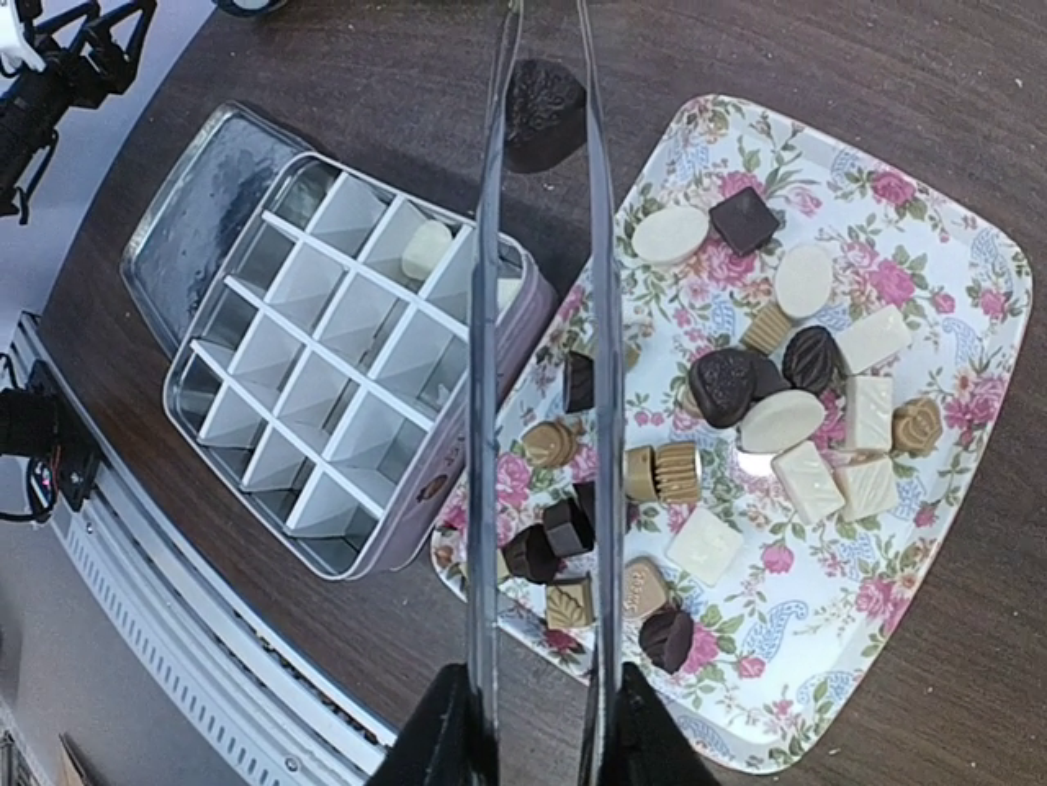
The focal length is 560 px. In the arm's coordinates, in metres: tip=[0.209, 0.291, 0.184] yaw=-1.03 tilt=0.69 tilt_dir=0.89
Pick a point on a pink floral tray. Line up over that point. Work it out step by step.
Pink floral tray: at (966, 295)
Spot straight below the gripper: (636, 582)
Error right in the picture ~ 0.184 m
Error up in the picture ~ 0.125 m
Picture right, in the arm's axes = (cos(yaw), sin(yaw)) = (cos(-1.03), sin(-1.03)) = (0.515, -0.857)
Picture up, in the arm's axes = (-sin(yaw), cos(yaw)) = (0.857, 0.515)
Move = error right * picture right + error up * picture up = 0.184 * (0.515, -0.857) + 0.125 * (0.857, 0.515) = (0.202, -0.093) m
Goal = tip + move = (0.209, 0.291) + (0.202, -0.093) = (0.411, 0.198) m
Distance to move = sqrt(0.202**2 + (-0.093)**2) = 0.222 m
Already lined up (within 0.02 m)? 0.222 >= 0.02, so no
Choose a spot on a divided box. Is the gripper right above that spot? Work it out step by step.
Divided box: at (329, 351)
Spot straight below the gripper: (636, 582)
Error right in the picture ~ -0.140 m
Error up in the picture ~ 0.112 m
Picture right, in the arm's axes = (cos(yaw), sin(yaw)) = (cos(-1.03), sin(-1.03)) = (0.515, -0.857)
Picture up, in the arm's axes = (-sin(yaw), cos(yaw)) = (0.857, 0.515)
Move = error right * picture right + error up * picture up = -0.140 * (0.515, -0.857) + 0.112 * (0.857, 0.515) = (0.024, 0.178) m
Goal = tip + move = (0.209, 0.291) + (0.024, 0.178) = (0.233, 0.469) m
Distance to move = sqrt(0.024**2 + 0.178**2) = 0.180 m
Lined up (within 0.02 m)? 0.180 >= 0.02, so no
